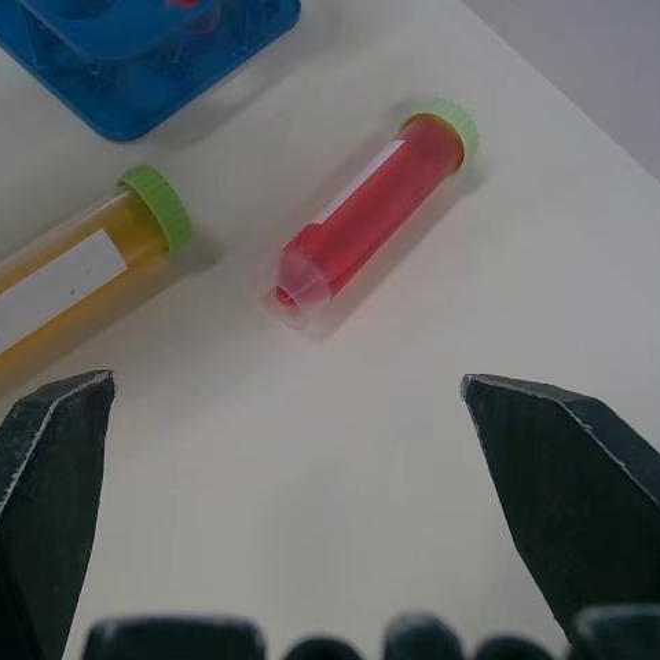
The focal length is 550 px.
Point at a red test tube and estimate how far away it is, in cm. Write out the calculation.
Location: (436, 140)
Opposite edges: (273, 308), (465, 112)
Size in the image = sqrt((465 - 273)^2 + (308 - 112)^2) = 274 px
Physical size: about 12.4 cm
Depth = focal length * physical size / size in the image = 550 * 12.4 / 274 = 24.9 cm
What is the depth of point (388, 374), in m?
0.224
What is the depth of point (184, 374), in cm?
21.1
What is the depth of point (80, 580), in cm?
7.6
